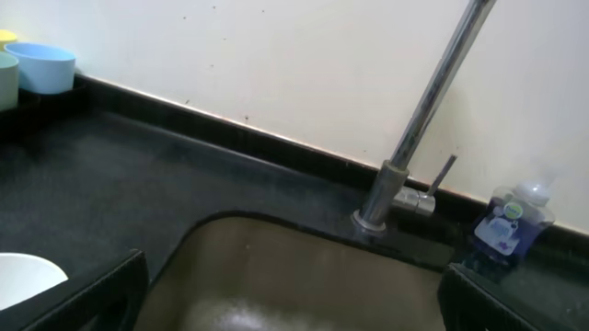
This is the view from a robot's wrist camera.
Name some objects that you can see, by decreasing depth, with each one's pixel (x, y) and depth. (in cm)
- purple soap bottle: [513, 219], 43.5 cm
- blue plastic cup: [42, 69], 41.5 cm
- metal faucet: [388, 190], 40.3 cm
- black tray: [33, 112], 39.8 cm
- metal sink: [236, 273], 33.1 cm
- white bowl: [23, 277], 23.7 cm

